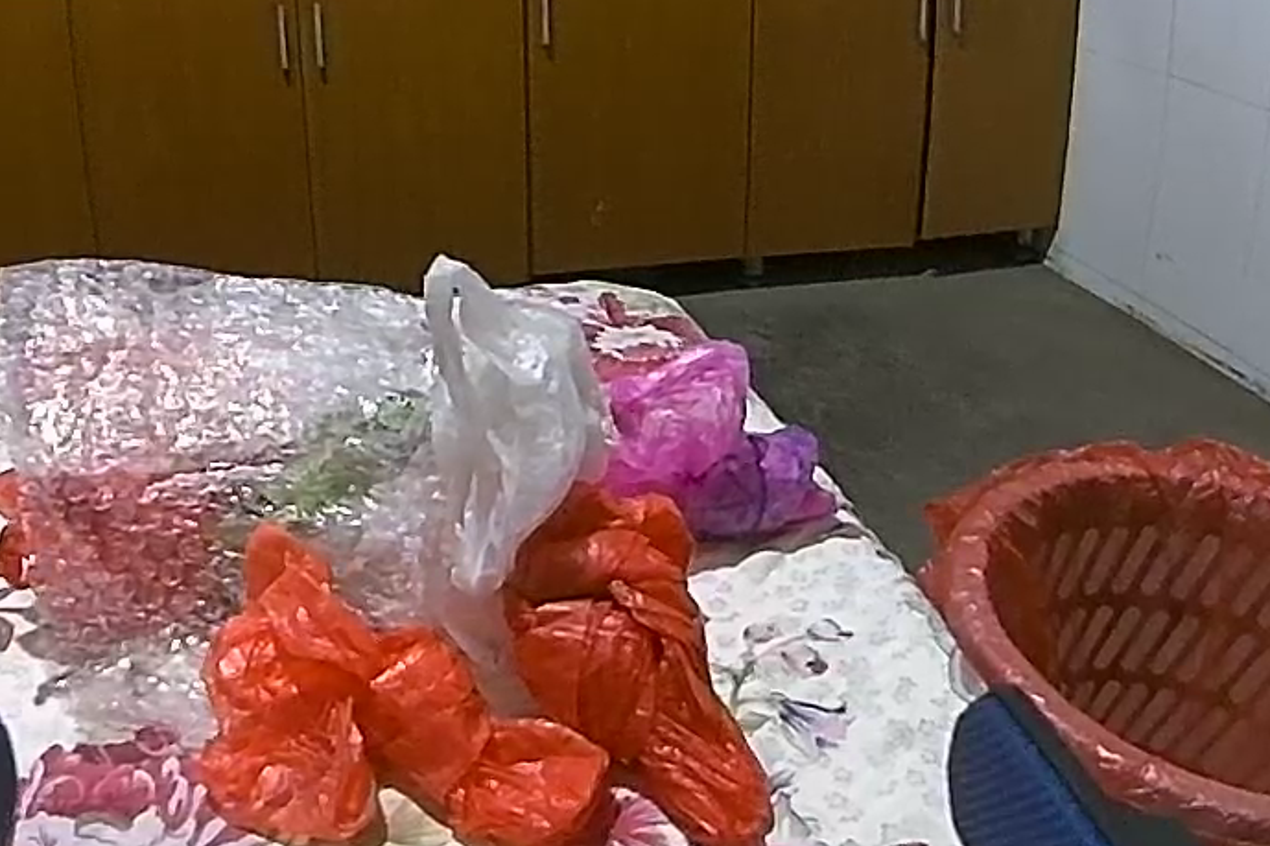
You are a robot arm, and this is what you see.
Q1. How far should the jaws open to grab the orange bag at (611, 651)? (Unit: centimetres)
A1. Maybe 6 centimetres.

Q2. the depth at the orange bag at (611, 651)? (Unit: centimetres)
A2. Estimated at 36 centimetres.

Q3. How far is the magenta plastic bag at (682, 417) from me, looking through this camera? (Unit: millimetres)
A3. Its depth is about 460 millimetres.

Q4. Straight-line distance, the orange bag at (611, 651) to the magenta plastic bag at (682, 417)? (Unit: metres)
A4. About 0.13 metres.

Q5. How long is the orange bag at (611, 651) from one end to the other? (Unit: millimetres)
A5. Around 115 millimetres, longest side.

